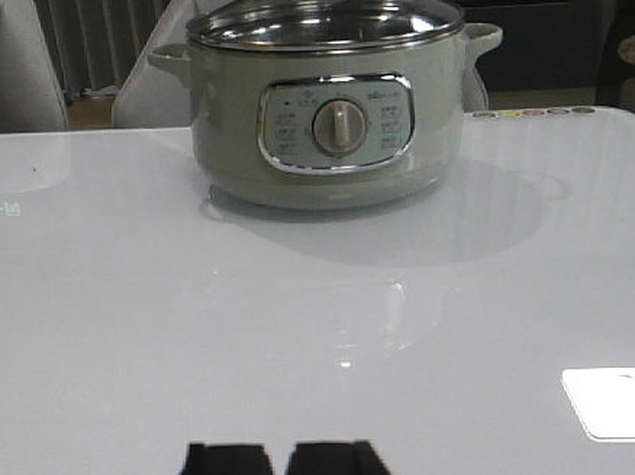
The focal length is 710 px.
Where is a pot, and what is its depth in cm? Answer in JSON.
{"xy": [324, 80], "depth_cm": 53.6}
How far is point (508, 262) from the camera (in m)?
0.527
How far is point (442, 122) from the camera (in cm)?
59.3
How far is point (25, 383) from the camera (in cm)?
43.0
